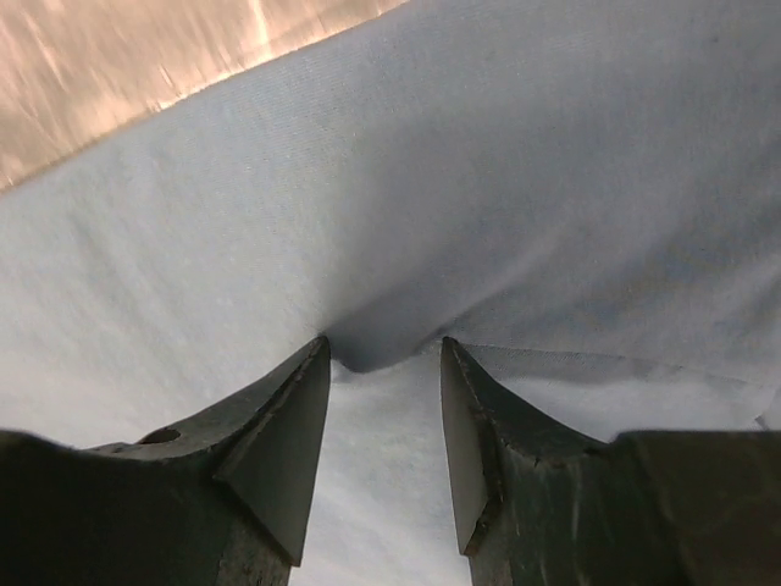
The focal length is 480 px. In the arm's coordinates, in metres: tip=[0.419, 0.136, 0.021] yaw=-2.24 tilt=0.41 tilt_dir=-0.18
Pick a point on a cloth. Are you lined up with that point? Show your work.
Cloth: pixel (530, 180)
Going straight down, the gripper lands at: (388, 337)
Gap right in the image ~ 0.038 m
Gap up in the image ~ 0.054 m
Image right, in the arm's axes = (cos(yaw), sin(yaw)) = (cos(-2.24), sin(-2.24)) = (-0.620, -0.784)
Image up, in the arm's axes = (-sin(yaw), cos(yaw)) = (0.784, -0.620)
Move = gap right * image right + gap up * image up = 0.038 * (-0.620, -0.784) + 0.054 * (0.784, -0.620) = (0.019, -0.063) m
Goal = tip + move = (0.419, 0.136) + (0.019, -0.063) = (0.438, 0.073) m
Distance to move = sqrt(0.019**2 + (-0.063)**2) = 0.066 m
Lined up (within 0.02 m)? 0.066 >= 0.02, so no
